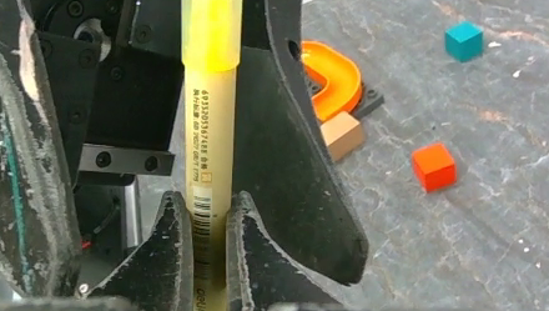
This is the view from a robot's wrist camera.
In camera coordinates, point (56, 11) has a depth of 0.16 m.
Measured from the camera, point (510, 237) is 0.41 m away.
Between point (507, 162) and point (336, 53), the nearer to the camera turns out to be point (507, 162).
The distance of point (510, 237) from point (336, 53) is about 0.24 m.
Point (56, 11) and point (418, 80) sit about 0.43 m from each other.
